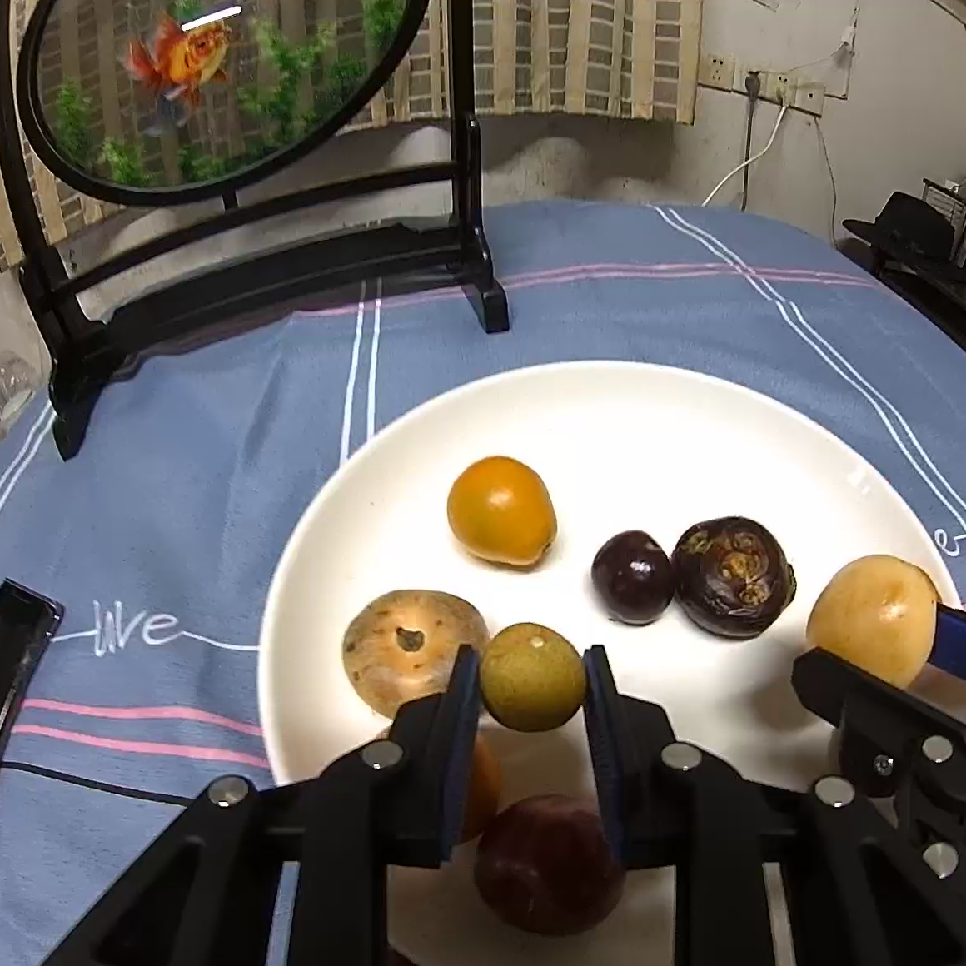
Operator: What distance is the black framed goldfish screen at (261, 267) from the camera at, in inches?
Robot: 11.9 in
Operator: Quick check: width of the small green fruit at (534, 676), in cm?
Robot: 2.3 cm
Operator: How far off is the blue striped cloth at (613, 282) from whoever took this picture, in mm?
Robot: 351 mm
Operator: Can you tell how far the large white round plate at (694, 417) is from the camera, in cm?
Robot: 22.7 cm
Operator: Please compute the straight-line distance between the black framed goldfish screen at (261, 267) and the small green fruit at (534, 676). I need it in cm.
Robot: 35.3 cm
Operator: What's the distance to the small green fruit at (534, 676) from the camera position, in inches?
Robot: 4.2 in
